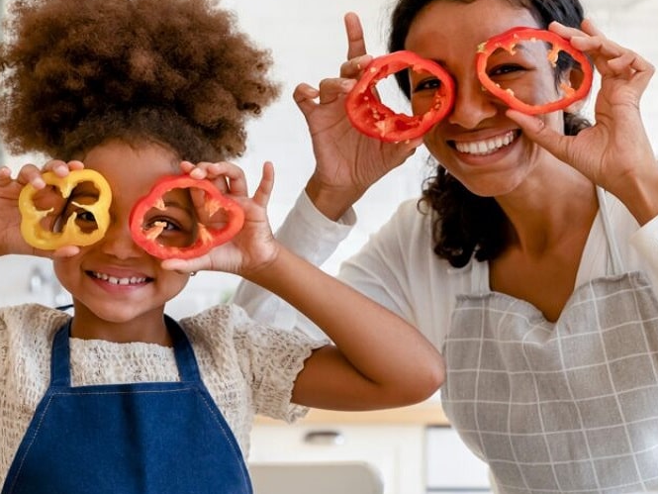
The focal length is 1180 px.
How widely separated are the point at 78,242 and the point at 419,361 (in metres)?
0.43

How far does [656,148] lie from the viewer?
334cm

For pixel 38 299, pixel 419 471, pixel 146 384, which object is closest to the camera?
pixel 146 384

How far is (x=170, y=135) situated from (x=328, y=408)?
1.26 ft

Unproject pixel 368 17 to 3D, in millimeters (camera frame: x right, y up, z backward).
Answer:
(111, 645, -3320)

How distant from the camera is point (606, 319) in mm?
1543

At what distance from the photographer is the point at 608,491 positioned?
1547mm

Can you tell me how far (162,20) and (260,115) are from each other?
0.62 feet

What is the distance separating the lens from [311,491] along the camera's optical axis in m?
1.49

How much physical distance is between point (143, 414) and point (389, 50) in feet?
2.17

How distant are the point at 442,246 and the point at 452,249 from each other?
0.02 meters

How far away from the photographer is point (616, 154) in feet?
4.46

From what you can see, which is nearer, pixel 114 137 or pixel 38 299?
pixel 114 137

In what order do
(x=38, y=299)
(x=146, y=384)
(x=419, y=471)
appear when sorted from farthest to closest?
(x=38, y=299) > (x=419, y=471) > (x=146, y=384)

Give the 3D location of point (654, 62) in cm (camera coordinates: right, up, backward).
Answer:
(91, 52, -330)

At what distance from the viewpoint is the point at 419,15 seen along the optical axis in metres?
1.54

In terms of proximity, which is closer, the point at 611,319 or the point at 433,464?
the point at 611,319

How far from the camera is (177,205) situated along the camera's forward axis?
4.30 feet

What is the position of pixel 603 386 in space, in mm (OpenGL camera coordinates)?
(356, -181, -1531)

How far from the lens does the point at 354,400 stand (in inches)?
55.5

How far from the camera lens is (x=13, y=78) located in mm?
1436

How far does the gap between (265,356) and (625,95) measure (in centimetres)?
53

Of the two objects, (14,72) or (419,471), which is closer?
(14,72)
